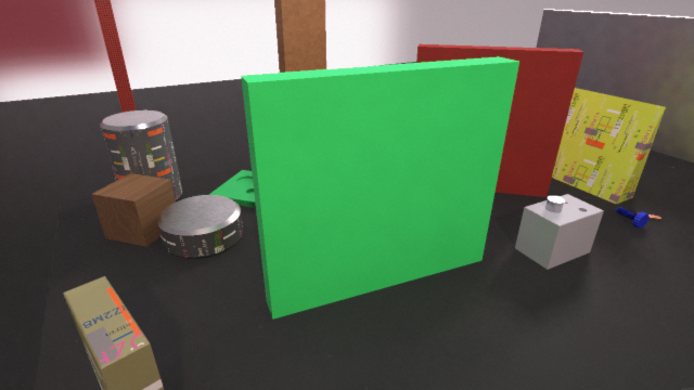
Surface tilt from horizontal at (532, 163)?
about 90 degrees

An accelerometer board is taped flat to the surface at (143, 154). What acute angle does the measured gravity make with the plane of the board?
about 0 degrees

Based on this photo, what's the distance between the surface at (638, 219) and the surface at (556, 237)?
about 0.16 meters

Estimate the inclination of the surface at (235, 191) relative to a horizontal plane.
about 0 degrees

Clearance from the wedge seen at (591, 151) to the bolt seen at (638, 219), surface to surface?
about 0.04 meters

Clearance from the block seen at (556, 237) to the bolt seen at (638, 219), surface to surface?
about 0.09 meters

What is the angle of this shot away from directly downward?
about 63 degrees

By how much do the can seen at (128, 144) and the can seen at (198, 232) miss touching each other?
about 0.06 meters

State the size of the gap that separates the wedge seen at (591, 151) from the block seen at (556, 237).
about 0.13 meters

